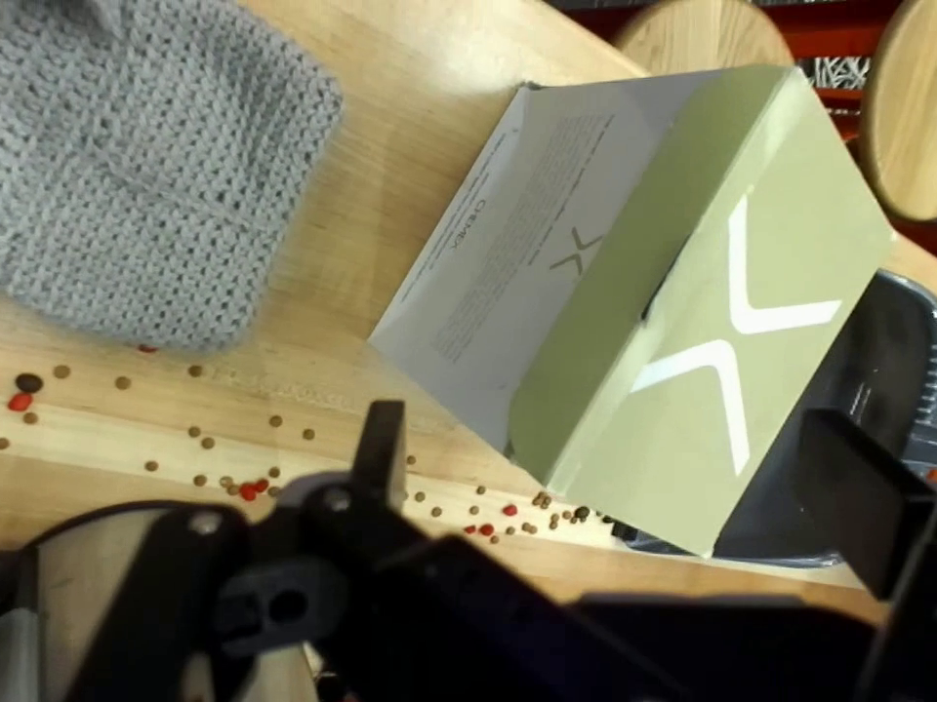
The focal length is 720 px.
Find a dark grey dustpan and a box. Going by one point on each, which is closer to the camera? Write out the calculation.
Dark grey dustpan: pixel (885, 373), depth: about 53.3 cm
Box: pixel (660, 242), depth: about 23.1 cm
Comparison: 23.1 < 53.3
Closer: box
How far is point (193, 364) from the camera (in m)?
0.34
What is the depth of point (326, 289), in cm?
36.0
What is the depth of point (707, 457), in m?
0.28
